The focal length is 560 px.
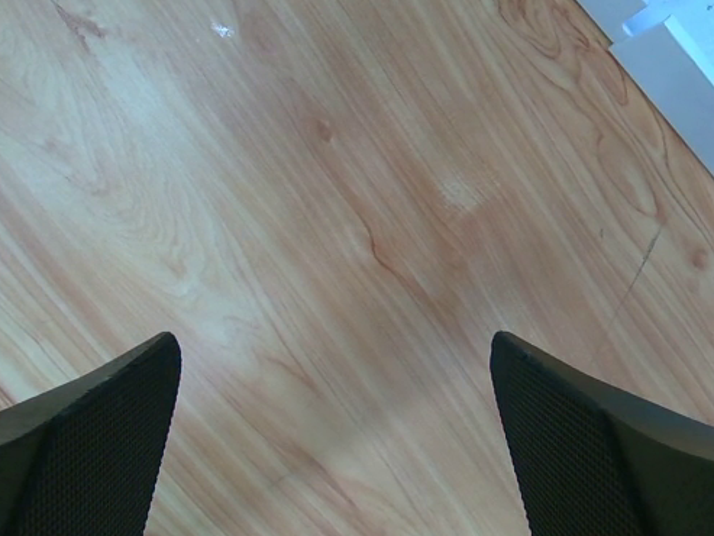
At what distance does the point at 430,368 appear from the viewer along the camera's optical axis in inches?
10.44

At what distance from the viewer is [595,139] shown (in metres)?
0.252

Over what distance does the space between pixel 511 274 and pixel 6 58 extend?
0.241 m

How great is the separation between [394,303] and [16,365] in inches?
7.04

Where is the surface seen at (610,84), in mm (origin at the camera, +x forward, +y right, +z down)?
(249, 111, -81)

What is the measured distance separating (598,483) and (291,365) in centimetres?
18.5

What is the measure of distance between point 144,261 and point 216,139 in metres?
0.064

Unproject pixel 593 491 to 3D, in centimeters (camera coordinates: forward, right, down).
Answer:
(9.2, 3.9, 3.7)

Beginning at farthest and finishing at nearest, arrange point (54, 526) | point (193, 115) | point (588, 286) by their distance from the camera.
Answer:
point (588, 286)
point (193, 115)
point (54, 526)

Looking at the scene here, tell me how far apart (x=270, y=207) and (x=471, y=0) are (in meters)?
0.124

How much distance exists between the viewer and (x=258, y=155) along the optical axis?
246 mm

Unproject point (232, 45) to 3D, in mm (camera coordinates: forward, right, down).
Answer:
(238, -53, -95)

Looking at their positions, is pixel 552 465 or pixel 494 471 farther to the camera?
pixel 494 471

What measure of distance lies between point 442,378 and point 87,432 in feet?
0.640

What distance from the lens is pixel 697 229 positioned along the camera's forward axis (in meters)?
0.261

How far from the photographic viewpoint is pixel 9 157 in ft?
0.789

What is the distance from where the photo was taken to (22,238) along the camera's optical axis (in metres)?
0.246

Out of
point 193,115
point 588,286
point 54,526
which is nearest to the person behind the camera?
point 54,526

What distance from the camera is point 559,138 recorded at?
0.251 meters

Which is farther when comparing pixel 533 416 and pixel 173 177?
pixel 173 177

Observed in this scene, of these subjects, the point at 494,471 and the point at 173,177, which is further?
the point at 494,471

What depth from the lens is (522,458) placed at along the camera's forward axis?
5.03 inches

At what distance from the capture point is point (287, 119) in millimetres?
244
